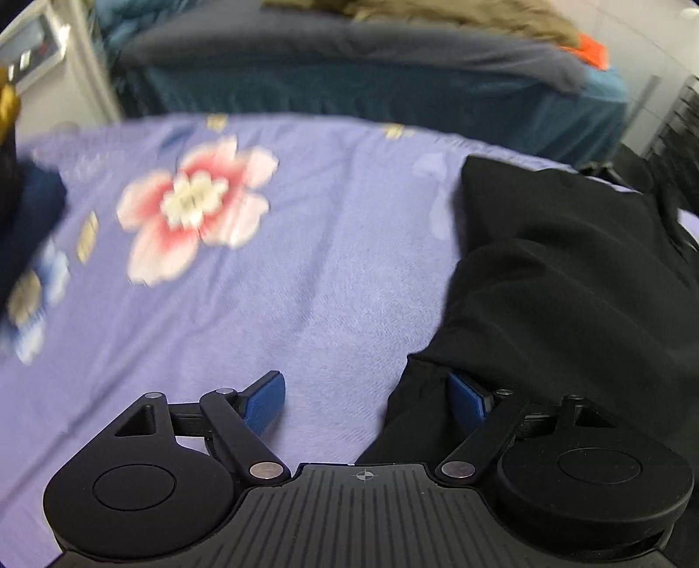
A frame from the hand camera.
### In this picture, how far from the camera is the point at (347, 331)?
I'd say 19.2 cm.

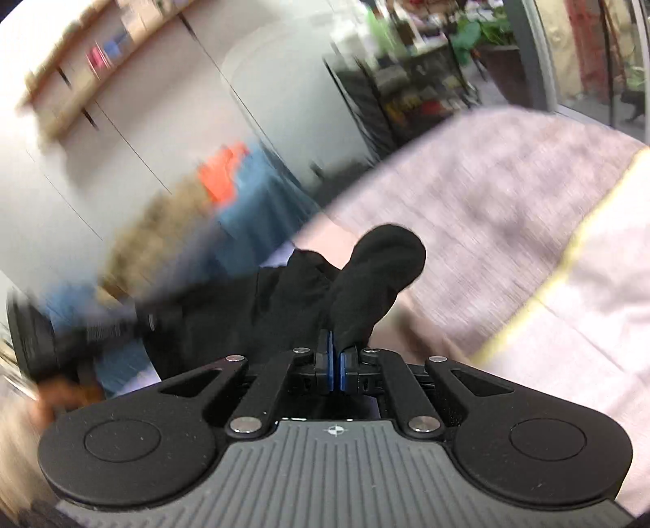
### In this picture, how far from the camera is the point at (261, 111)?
I'd say 120.4 cm.

